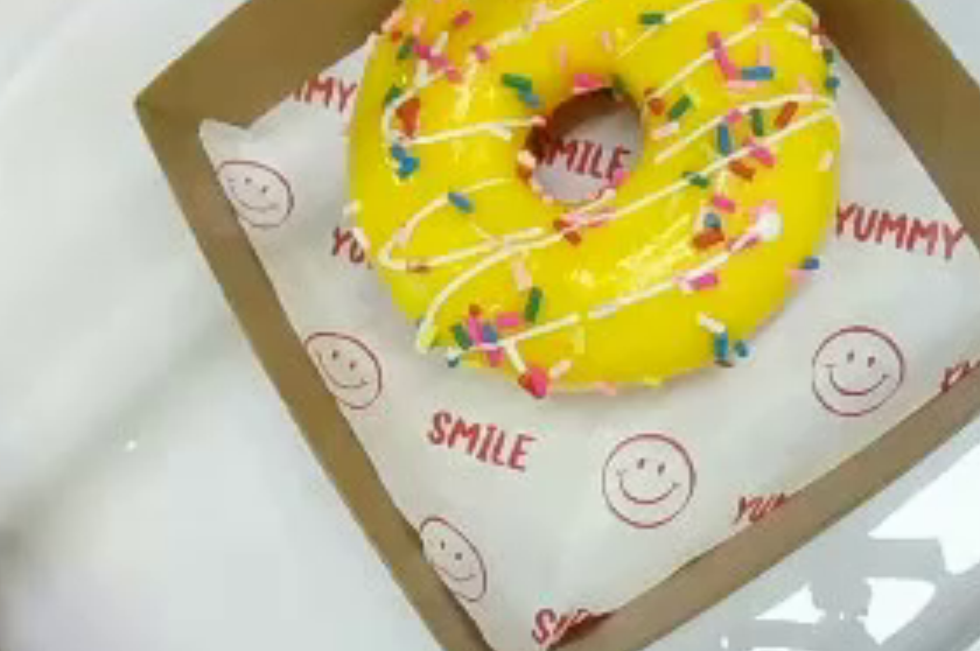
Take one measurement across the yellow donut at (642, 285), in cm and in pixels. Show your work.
True size ~ 8.7 cm
Edge pixels: (351, 150), (834, 150)
Apparent size = 834 - 351 = 483 px
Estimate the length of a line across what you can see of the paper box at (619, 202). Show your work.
True size ~ 13.7 cm
Edge pixels: (303, 425), (904, 2)
Apparent size = sqrt((904 - 303)**2 + (425 - 2)**2) = 735 px
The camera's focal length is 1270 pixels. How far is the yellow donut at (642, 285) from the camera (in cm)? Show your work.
Depth = focal length * true size / apparent size = 1270 * 8.7 / 483 = 22.9 cm
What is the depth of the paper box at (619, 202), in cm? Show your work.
Depth = focal length * true size / apparent size = 1270 * 13.7 / 735 = 23.7 cm
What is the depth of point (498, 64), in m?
0.223
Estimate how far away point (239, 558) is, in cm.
25.1
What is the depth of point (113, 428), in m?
0.259
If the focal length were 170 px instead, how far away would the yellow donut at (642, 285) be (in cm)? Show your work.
Depth = focal length * true size / apparent size = 170 * 8.7 / 483 = 3.1 cm
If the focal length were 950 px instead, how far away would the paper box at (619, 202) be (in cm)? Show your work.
Depth = focal length * true size / apparent size = 950 * 13.7 / 735 = 17.7 cm
